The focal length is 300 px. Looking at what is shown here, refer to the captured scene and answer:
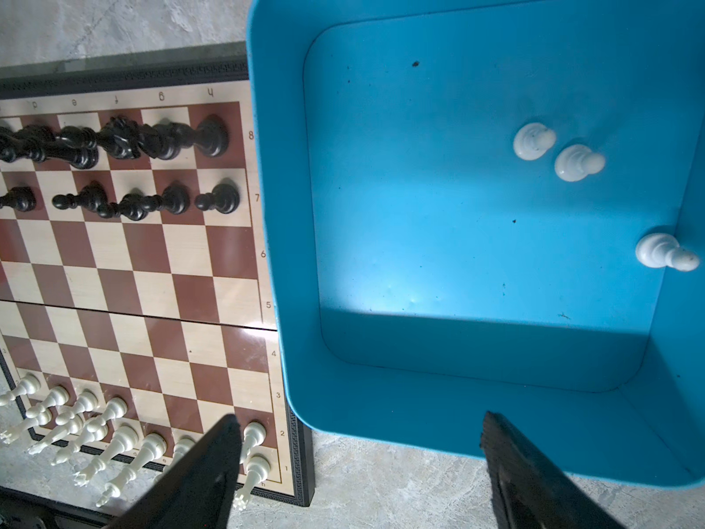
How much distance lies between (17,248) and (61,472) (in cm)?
25.3

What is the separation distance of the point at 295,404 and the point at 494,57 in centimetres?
18.3

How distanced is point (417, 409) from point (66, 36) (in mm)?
296

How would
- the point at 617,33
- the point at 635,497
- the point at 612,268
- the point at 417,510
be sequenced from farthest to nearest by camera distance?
the point at 417,510, the point at 635,497, the point at 612,268, the point at 617,33

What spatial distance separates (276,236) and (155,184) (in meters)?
0.106

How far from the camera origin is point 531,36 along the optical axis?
13.1 cm

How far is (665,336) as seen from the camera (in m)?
0.144

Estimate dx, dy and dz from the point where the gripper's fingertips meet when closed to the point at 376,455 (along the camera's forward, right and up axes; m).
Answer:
(0.129, 0.017, -0.084)

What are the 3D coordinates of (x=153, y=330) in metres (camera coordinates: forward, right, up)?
(0.218, -0.143, -0.045)

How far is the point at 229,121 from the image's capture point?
0.161m

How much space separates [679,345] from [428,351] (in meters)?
0.117

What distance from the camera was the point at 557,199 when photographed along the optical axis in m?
0.147

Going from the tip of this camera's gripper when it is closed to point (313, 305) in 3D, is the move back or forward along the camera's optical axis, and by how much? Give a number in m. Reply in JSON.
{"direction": "forward", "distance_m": 0.089}

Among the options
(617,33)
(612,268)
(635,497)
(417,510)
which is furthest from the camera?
(417,510)

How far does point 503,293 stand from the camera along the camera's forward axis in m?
0.166

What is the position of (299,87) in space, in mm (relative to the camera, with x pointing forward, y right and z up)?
(152, -27, 85)

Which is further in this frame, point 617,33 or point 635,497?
point 635,497

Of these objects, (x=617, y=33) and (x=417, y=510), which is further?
(x=417, y=510)

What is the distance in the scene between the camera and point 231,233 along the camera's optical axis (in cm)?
18.0

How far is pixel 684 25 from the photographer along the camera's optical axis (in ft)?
0.387

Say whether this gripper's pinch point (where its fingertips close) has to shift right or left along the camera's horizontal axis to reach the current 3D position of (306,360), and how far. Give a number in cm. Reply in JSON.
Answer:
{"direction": "left", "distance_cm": 2.7}

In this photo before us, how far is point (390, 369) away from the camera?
0.196 m

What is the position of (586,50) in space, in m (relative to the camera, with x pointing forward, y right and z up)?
(0.128, 0.103, 0.089)

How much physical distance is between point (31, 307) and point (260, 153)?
26.1 centimetres

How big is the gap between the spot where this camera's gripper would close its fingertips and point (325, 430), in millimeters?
63

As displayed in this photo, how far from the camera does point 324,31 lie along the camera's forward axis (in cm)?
14.8
